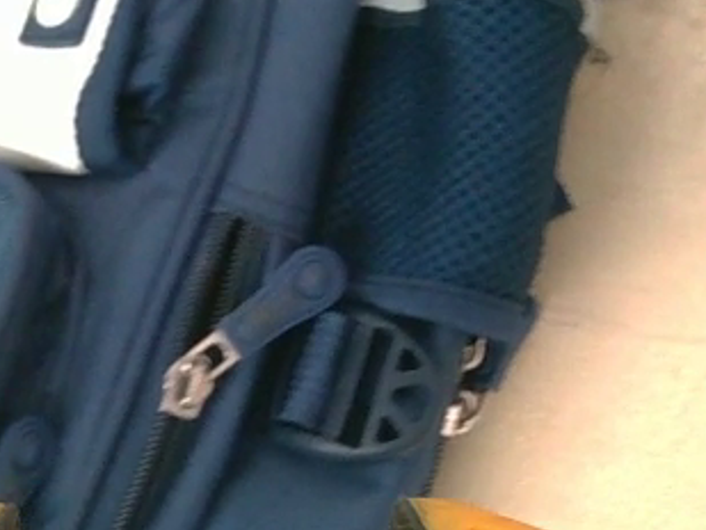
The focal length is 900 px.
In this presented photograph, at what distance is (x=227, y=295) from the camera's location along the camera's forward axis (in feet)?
0.60

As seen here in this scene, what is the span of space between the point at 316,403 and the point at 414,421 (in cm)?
1.9

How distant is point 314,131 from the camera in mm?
189

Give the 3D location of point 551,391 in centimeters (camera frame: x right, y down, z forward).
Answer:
(4.7, 3.1, 22.9)

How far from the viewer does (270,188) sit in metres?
0.19

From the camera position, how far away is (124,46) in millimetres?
184

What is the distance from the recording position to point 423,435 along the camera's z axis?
0.600 feet

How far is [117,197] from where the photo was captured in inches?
7.46

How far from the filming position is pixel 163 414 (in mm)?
173

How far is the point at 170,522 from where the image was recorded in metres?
0.17

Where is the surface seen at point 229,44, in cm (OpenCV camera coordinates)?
(-2.7, -4.9, 19.5)

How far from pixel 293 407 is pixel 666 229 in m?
0.10

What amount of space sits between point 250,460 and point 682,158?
0.419 ft

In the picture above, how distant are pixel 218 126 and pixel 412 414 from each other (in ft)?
0.23

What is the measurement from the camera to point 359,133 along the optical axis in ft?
0.67

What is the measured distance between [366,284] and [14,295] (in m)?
0.07

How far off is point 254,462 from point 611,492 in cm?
8.7

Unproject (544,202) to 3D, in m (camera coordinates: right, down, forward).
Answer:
(0.039, -0.013, 0.193)
